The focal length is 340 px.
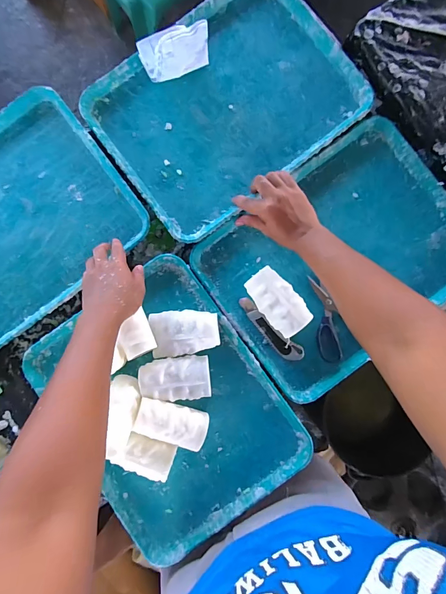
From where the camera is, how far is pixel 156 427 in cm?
52.5

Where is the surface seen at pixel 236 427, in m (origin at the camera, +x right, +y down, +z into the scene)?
(0.023, 0.232, 0.598)

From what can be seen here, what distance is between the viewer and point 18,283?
598mm

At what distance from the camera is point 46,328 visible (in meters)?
0.608

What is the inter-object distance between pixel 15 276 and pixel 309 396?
569mm

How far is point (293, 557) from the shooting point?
37.4 cm

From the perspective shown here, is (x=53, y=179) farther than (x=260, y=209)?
Yes

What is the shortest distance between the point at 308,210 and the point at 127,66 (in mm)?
427

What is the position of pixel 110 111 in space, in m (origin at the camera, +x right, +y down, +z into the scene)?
(-0.209, -0.344, 0.612)

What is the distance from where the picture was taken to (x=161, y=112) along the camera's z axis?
0.616 metres

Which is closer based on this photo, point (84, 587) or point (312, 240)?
point (84, 587)

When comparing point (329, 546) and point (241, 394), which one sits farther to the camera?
point (241, 394)

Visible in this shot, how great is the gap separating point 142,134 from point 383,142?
1.445 ft

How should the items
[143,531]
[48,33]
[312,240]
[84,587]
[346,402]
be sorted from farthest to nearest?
[48,33] → [346,402] → [143,531] → [312,240] → [84,587]

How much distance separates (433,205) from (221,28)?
1.663 ft

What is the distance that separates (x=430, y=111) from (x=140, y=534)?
0.872 m

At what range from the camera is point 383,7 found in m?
0.578

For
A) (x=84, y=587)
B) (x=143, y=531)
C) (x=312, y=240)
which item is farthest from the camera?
(x=143, y=531)

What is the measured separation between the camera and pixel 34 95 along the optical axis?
58.9cm

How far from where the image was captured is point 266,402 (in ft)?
1.967

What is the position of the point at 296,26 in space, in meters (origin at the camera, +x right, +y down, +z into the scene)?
(0.135, -0.498, 0.614)

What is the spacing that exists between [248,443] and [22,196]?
603 millimetres

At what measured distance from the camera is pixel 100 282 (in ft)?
1.599
